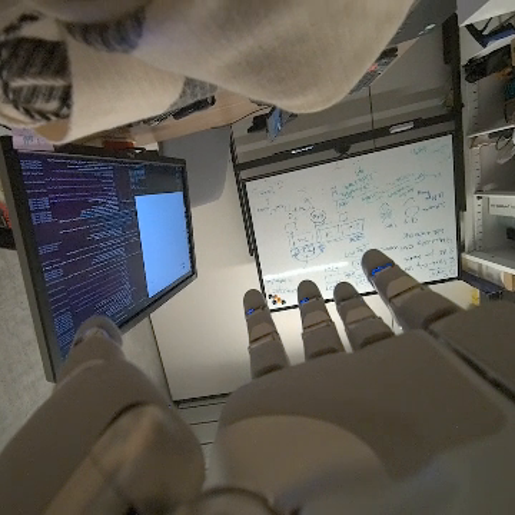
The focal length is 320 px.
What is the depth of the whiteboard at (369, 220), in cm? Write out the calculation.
Physical size ≈ 115.0 cm
Endpoints: (255, 240), (455, 205)
Size in pixels = √((455 - 255)² + (240 - 205)²) = 203 px
Depth = focal length × physical size / size in pixels = 320 × 115.0 / 203 = 181.3 cm
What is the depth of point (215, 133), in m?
1.546
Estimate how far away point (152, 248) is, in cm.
85.9
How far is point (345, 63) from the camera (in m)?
0.132
